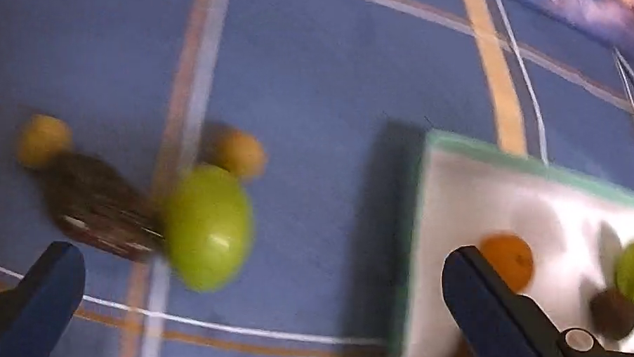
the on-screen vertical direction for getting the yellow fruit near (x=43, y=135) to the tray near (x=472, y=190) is down
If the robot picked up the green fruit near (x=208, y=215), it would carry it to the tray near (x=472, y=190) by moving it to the right in the frame.
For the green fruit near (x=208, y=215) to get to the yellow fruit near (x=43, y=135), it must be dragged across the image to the left.
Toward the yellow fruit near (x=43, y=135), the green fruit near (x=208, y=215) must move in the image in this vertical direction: up.
